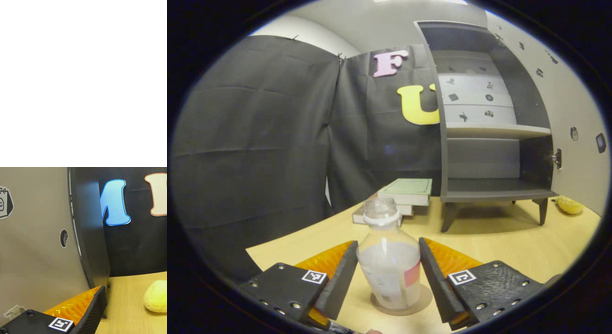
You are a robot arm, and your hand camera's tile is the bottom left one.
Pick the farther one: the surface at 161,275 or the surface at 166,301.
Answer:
the surface at 161,275
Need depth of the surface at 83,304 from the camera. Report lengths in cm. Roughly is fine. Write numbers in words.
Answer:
twelve centimetres
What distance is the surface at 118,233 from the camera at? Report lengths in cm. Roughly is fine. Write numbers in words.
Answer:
seventy-eight centimetres
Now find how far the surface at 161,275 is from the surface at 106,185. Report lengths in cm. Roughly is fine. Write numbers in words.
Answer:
sixty-five centimetres
